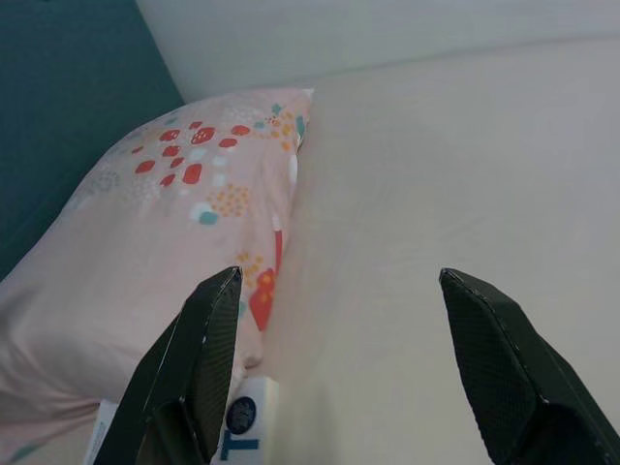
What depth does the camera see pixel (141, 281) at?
around 38.6 centimetres
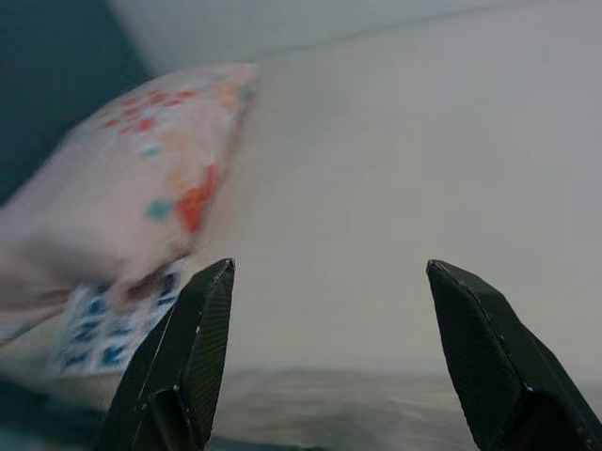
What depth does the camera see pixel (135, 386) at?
around 6.9 centimetres
